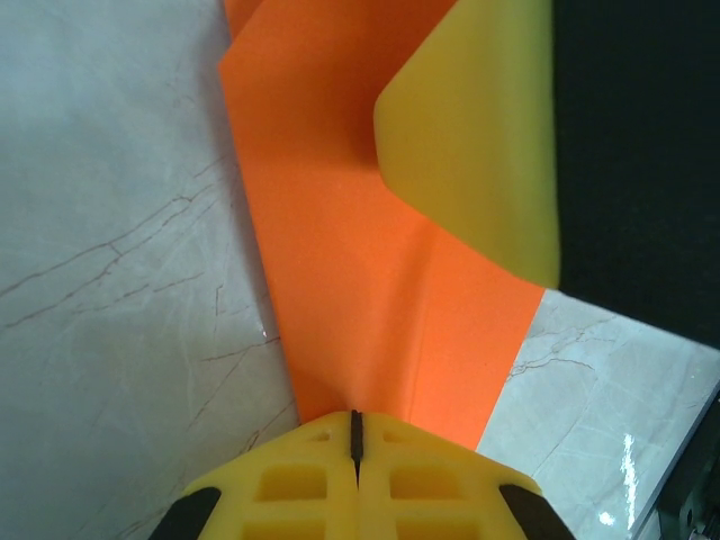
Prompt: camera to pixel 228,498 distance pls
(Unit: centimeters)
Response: Pixel 228,498 sits about 6.1 cm away.

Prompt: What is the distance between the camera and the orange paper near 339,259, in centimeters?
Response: Estimated at 8.5 cm.

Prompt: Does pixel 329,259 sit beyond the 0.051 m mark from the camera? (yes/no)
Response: Yes

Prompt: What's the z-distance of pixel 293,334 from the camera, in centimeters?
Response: Its depth is about 8.3 cm.

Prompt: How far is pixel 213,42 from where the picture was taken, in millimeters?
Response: The depth is 68 mm.

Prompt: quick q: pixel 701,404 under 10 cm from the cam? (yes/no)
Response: No

